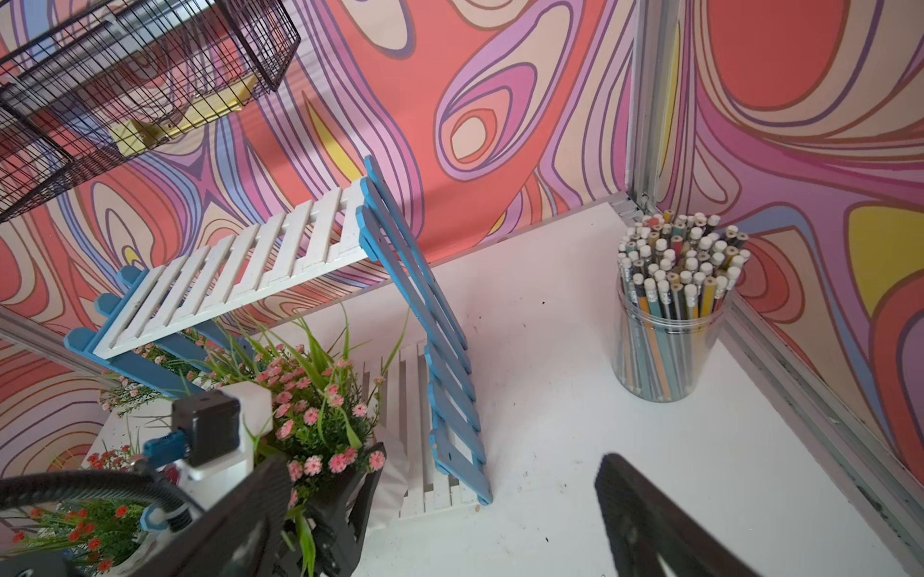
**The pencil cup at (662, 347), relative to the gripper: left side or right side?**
Right.

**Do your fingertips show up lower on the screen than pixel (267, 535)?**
No.

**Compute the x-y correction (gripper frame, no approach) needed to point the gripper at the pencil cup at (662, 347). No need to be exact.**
It's 8 inches right and 3 inches down in the gripper's frame.

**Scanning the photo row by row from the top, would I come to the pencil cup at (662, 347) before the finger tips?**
Yes.

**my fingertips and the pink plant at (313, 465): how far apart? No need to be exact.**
About 7 inches from the pink plant at (313, 465).

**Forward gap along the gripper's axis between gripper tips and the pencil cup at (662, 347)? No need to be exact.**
7 inches or so.

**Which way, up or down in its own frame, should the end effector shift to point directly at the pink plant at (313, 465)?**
To aim directly at the pink plant at (313, 465), the end effector must shift, in its own frame, down.

